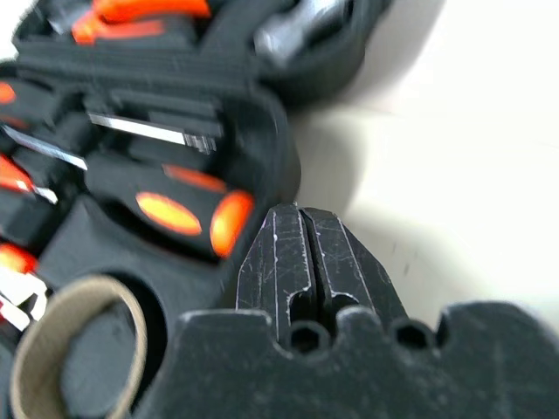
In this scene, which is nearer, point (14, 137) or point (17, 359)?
point (17, 359)

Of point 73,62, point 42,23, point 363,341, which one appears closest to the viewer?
point 363,341

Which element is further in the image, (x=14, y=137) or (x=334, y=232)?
(x=14, y=137)

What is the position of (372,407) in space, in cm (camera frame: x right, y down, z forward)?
(1.2, 2.5, 4.3)

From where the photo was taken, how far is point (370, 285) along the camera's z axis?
6.4cm

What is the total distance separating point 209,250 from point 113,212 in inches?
2.08

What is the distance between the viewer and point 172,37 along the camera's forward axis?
17.9 centimetres

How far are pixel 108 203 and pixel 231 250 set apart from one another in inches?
2.79

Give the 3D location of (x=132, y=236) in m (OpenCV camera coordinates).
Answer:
(-0.056, 0.011, 0.135)

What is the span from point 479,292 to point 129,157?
0.151 metres

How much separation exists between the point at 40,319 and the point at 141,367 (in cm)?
4.5

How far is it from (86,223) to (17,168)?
0.222 ft

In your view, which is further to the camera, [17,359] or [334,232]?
[17,359]

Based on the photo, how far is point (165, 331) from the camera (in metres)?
0.114

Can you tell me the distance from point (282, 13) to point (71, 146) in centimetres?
11.9

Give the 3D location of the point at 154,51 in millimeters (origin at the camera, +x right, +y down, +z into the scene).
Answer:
(-56, -73, 160)

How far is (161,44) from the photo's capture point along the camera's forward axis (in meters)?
0.179

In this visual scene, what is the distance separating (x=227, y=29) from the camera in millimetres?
173

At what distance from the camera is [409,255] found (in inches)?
4.95

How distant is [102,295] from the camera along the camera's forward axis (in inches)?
4.94

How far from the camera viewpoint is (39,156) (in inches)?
6.73

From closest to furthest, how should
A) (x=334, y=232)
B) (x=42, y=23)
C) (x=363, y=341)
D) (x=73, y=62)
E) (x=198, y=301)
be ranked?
1. (x=363, y=341)
2. (x=334, y=232)
3. (x=198, y=301)
4. (x=73, y=62)
5. (x=42, y=23)

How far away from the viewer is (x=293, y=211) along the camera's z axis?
0.287 ft
